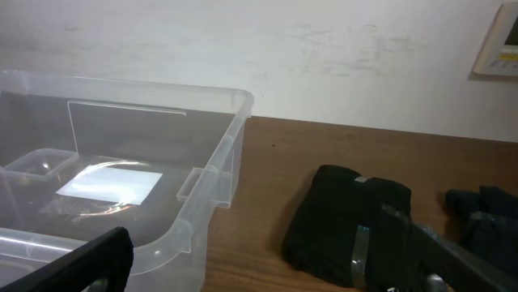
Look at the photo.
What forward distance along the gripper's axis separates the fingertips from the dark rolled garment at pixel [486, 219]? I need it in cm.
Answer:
Around 17.5 centimeters.
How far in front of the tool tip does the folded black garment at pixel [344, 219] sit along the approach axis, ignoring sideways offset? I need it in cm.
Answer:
Around 14.9 centimeters.
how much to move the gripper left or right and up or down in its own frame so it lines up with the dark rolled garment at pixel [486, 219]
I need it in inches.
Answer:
10.7 inches to the right / 5.4 inches down.
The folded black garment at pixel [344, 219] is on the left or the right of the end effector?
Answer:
Right.
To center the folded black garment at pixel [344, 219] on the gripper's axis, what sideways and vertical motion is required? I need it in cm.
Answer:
9.2 centimeters to the right / 11.6 centimeters down.
